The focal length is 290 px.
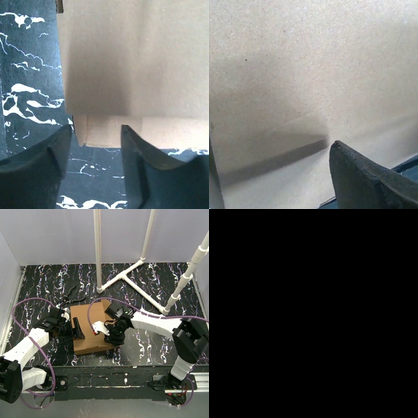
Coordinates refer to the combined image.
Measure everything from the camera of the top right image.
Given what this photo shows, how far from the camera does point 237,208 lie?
140mm

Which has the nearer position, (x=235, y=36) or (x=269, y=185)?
(x=235, y=36)

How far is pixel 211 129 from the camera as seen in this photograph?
10.9 centimetres

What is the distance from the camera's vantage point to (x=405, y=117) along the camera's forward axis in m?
0.197

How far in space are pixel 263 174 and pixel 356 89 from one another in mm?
64

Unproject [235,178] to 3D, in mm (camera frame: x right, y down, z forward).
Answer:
(-36, 35, 130)

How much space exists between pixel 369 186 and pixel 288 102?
5.1 centimetres

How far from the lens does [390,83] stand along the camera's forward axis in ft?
0.556

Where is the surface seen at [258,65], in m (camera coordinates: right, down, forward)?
(-0.021, -0.015, 0.110)

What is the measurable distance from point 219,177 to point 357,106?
0.081 m

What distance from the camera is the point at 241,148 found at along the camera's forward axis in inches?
4.85

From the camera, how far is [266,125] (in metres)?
0.126

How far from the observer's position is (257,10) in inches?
3.91

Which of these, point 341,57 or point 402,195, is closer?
point 402,195

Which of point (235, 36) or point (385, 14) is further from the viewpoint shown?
point (385, 14)

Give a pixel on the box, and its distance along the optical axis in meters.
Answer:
[324, 48], 0.127 meters

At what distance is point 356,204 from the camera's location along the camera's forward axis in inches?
4.32

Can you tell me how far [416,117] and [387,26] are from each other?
0.273 ft
